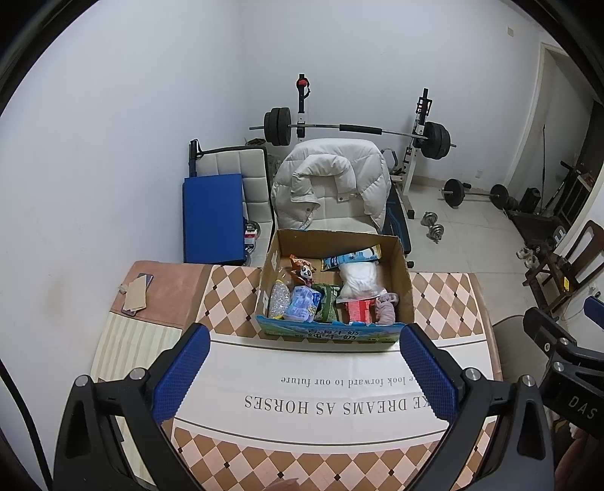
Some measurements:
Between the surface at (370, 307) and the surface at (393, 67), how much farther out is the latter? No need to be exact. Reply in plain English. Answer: With the surface at (370, 307) set to zero depth, the surface at (393, 67) sits at 80 cm.
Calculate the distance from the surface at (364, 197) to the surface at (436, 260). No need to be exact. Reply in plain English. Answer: The distance from the surface at (364, 197) to the surface at (436, 260) is 93 cm.
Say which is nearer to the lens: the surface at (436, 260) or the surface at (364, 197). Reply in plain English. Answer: In the comparison between the surface at (436, 260) and the surface at (364, 197), the closer to the camera is the surface at (364, 197).
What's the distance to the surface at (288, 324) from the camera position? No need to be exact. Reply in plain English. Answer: From the lens, the surface at (288, 324) is about 47 cm away.
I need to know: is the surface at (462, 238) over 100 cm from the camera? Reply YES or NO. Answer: YES
